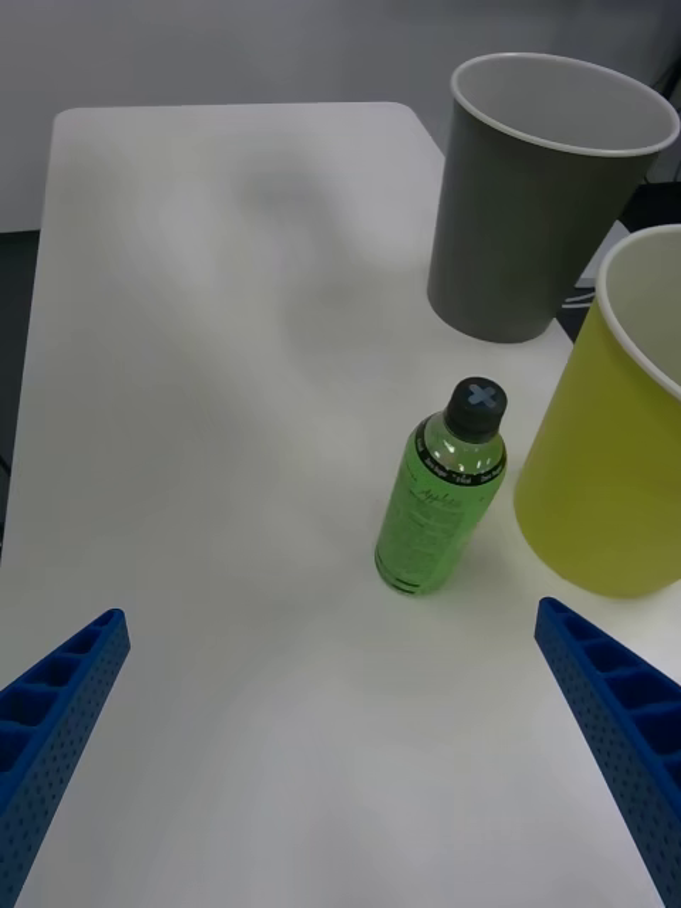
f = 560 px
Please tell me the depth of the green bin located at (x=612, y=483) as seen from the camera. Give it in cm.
36.6 cm.
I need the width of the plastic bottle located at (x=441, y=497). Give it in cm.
6.0 cm.
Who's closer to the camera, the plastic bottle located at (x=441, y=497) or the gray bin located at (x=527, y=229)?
The plastic bottle.
